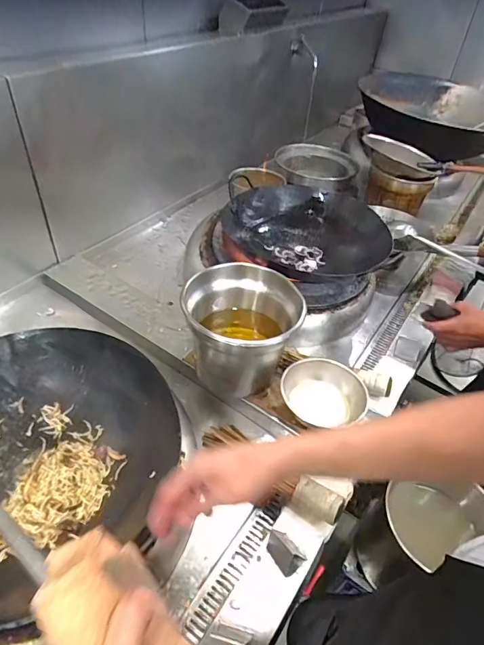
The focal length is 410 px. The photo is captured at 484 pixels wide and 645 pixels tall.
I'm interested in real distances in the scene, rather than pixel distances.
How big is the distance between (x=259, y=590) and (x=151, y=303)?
68.7 centimetres

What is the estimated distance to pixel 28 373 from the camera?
74.5 centimetres

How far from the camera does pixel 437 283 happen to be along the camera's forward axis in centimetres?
118.8

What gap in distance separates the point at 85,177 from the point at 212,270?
61.3cm

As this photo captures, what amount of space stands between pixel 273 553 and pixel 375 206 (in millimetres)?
1136

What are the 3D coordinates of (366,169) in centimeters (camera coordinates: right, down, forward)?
(47.6, -58.6, 157.9)

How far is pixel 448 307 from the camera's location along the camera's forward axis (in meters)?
0.940

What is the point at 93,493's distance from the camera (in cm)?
63.0

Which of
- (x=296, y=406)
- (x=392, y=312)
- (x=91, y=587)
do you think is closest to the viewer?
(x=91, y=587)

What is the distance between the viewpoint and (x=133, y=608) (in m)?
0.274

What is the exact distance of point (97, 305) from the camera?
1.038 meters

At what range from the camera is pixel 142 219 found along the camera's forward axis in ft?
4.435

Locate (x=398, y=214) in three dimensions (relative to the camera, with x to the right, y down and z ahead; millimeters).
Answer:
(521, -361, 1376)

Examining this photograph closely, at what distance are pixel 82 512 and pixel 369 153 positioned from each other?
47.39 inches

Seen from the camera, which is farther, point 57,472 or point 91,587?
point 57,472

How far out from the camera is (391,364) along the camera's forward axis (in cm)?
96.7

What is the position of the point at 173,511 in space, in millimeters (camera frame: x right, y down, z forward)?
(-71, 196, 427)

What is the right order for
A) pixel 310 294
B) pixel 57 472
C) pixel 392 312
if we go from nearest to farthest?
1. pixel 57 472
2. pixel 310 294
3. pixel 392 312

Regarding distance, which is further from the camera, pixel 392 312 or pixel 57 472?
pixel 392 312

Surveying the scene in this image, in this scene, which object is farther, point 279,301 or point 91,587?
point 279,301

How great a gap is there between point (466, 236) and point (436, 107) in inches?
30.52

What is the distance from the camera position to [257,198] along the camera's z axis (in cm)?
118.2

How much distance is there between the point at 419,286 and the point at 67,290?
1044mm
